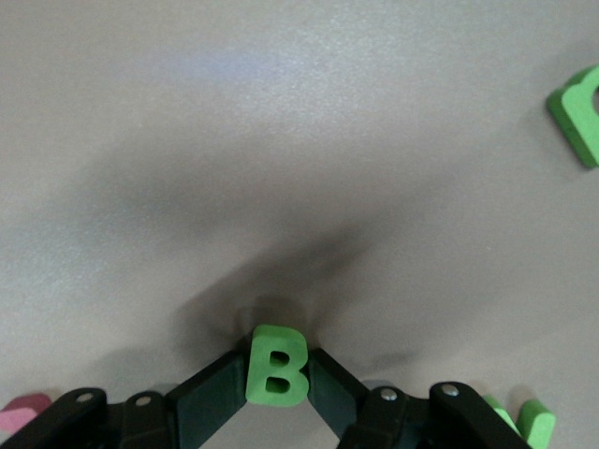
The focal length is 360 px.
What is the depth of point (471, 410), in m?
0.10
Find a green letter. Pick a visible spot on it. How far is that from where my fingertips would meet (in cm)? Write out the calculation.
Where the fingertips would meet: pixel (277, 357), depth ≈ 16.4 cm
Green letter: pixel (277, 383), depth ≈ 14.5 cm
Ahead = object depth − fingertip depth = 14.5 − 16.4 = -1.9 cm
Right of the fingertips ≈ 0.1 cm
Down from the fingertips ≈ 0.4 cm
Straight-line distance = √(ahead² + right² + down²) = √((-1.9)² + 0.1² + 0.4²) = 1.9 cm
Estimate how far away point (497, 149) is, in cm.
13.1
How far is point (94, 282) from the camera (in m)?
0.13
